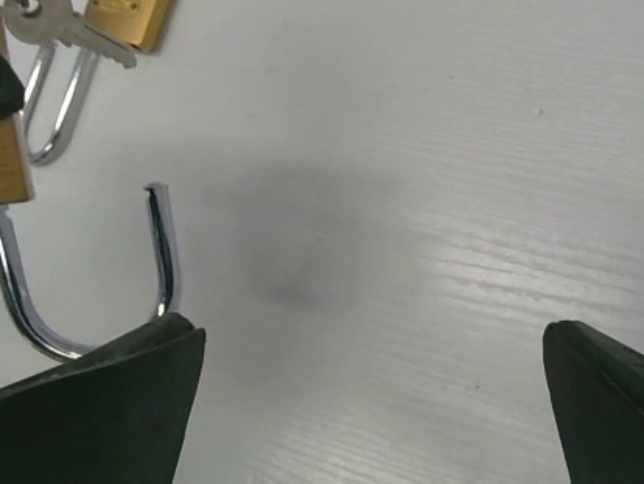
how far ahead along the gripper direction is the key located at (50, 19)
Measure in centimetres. 7.5 cm.
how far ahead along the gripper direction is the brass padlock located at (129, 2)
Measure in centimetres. 25.0 cm.
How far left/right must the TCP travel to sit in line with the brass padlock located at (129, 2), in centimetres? Left by 14.1 cm.
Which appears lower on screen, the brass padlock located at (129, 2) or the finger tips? The finger tips.
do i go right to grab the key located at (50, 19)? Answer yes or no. No.
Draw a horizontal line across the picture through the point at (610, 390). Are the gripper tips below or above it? Above.
